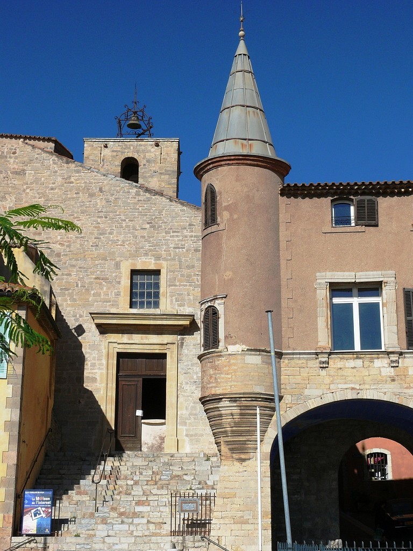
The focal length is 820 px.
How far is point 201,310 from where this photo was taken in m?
20.8

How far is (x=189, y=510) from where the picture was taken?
1916 cm

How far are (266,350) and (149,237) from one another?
8609 millimetres

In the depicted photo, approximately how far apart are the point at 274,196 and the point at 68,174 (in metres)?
9.50

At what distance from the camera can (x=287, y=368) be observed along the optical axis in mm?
19766

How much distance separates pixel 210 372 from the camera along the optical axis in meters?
19.8

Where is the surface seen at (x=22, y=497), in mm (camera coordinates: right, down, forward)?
(-4374, 5281, 19406)

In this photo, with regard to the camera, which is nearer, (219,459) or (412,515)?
(219,459)

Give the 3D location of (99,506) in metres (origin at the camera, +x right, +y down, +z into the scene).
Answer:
(-2.62, 5.66, 20.08)

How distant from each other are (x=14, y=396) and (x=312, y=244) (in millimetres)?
8245

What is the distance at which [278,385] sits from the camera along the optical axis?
19.6 m

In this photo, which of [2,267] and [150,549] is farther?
[2,267]

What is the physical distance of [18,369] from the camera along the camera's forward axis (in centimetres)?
1988

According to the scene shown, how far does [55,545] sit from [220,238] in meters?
8.25

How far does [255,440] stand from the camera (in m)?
19.2

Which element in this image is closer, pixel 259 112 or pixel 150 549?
pixel 150 549

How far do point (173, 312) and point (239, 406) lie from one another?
7389mm

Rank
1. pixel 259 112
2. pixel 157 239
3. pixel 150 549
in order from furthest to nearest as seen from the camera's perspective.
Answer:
pixel 157 239 > pixel 259 112 > pixel 150 549

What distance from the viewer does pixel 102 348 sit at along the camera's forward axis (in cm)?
2578

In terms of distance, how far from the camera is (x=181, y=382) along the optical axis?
25.5 m

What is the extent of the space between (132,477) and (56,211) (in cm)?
1001

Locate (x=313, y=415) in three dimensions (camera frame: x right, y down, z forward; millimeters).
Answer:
(2722, 3541, 20734)

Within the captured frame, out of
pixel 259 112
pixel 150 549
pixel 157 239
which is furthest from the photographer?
pixel 157 239
